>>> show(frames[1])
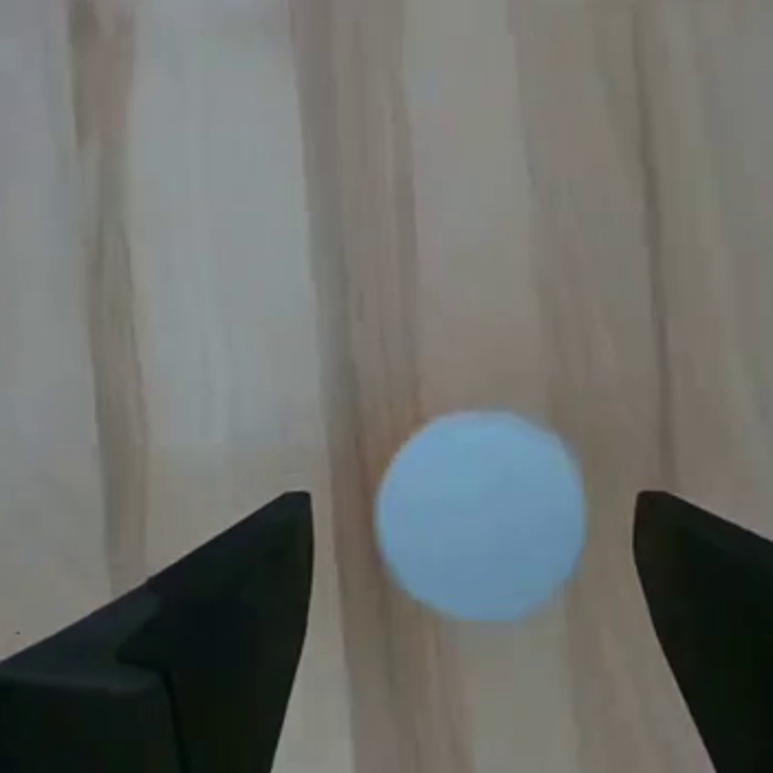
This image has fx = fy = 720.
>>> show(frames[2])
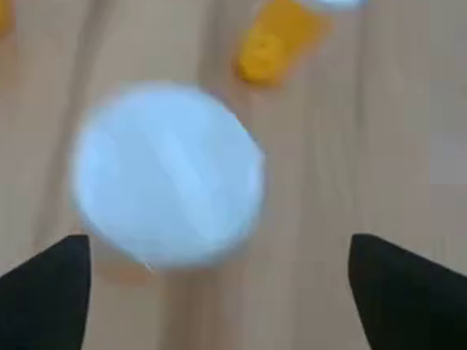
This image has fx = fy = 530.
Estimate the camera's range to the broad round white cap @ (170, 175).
12.1 cm
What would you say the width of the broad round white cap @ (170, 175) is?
4.6 cm
